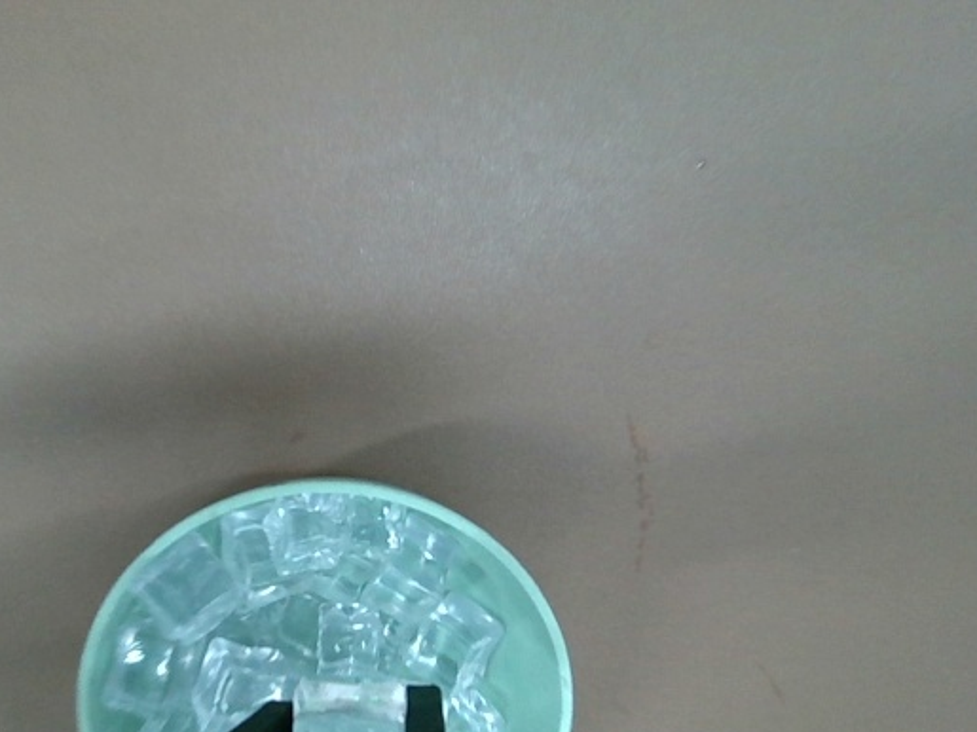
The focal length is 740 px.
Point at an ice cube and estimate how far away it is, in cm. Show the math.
Position in the image: (186, 588)
Edges: (153, 615), (221, 565)
Size in pixels = √((221 − 153)² + (615 − 565)²) = 84 px
Real size ≈ 2.3 cm
Depth = focal length × real size / size in pixels = 740 × 2.3 / 84 = 20.3 cm
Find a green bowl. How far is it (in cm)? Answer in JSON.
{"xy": [528, 677], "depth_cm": 21.3}
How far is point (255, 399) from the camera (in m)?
0.233
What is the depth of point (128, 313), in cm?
22.6
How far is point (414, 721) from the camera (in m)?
0.141
